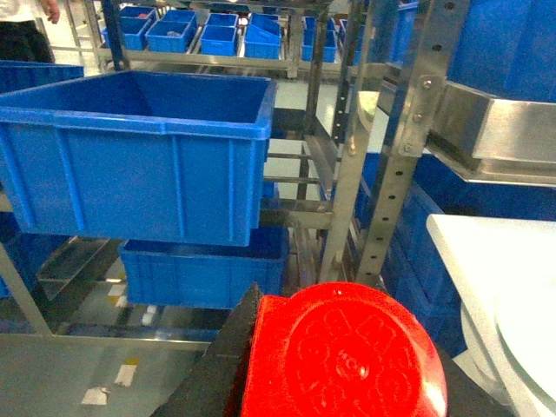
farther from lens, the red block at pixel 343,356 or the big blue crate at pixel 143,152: the big blue crate
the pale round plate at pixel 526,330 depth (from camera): 13.9 inches
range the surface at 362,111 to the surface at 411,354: 19.1 inches
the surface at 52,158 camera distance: 16.0 inches
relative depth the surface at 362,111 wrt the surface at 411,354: 17.3 inches
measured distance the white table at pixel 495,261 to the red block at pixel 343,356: 18.2 inches
